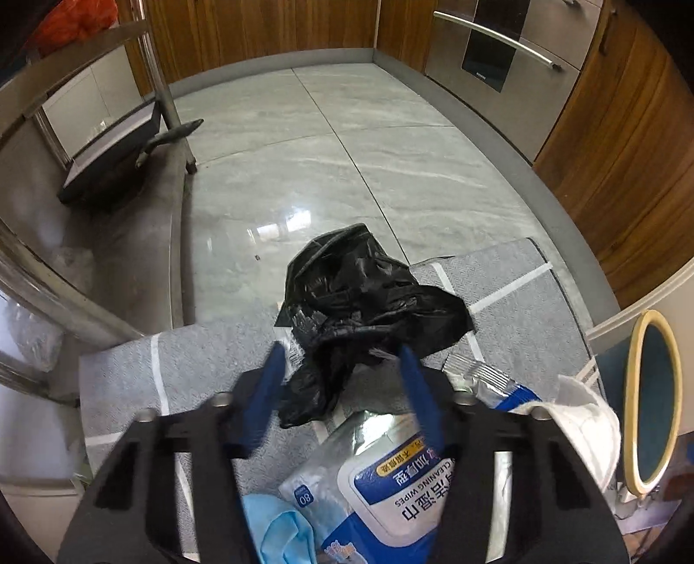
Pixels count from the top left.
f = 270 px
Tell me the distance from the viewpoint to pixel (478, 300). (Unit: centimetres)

It's about 20.2 cm away.

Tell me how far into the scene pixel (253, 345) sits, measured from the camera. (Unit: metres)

Maybe 0.178 m.

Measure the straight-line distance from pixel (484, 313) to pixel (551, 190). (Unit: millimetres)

I'd say 565 mm.

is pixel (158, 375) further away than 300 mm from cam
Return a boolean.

False

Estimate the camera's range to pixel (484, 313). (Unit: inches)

It's roughly 7.8 in from the lens.

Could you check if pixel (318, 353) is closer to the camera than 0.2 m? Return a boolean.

True

